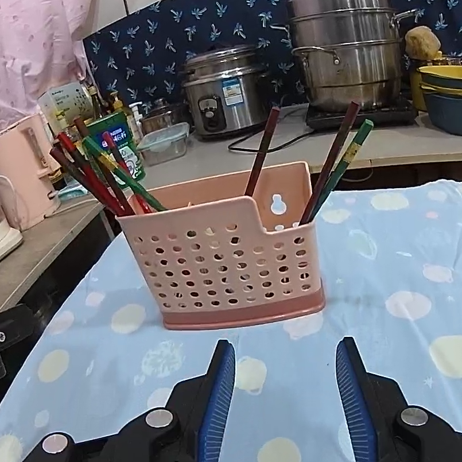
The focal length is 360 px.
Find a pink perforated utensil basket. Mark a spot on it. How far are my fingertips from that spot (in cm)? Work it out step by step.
Where the fingertips would meet: at (288, 360), depth ≈ 12.9 cm
Pink perforated utensil basket: at (224, 258), depth ≈ 32.9 cm
Forward = object depth - fingertip depth = 32.9 - 12.9 = 20.0 cm
Right of the fingertips ≈ -5.8 cm
Down from the fingertips ≈ -4.0 cm
Total distance = sqrt(forward^2 + right^2 + down^2) = sqrt(20.0^2 + (-5.8)^2 + (-4.0)^2) = 21.2 cm
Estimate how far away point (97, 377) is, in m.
0.336
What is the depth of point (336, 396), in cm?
28.3
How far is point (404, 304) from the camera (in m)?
0.356
